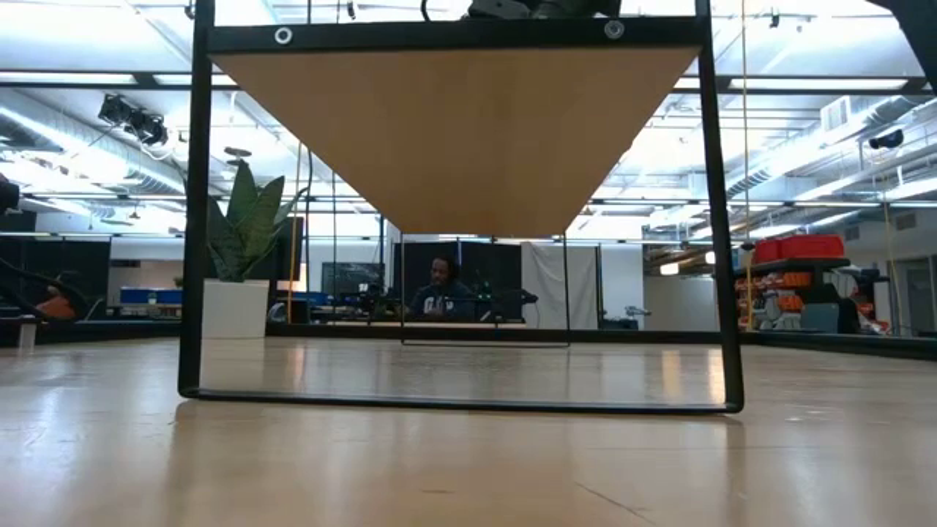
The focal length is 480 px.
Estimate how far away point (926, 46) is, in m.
0.415
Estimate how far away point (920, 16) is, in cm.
41.1
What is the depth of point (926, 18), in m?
0.406
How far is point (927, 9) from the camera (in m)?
0.402
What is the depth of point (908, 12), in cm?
42.1
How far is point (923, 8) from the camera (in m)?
0.406
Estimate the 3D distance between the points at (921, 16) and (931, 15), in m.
0.011
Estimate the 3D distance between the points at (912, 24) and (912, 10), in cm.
1.1
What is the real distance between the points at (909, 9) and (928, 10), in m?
0.020
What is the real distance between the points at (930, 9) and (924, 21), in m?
0.011
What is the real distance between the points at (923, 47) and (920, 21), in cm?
2.2
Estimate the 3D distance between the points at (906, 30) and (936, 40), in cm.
3.2
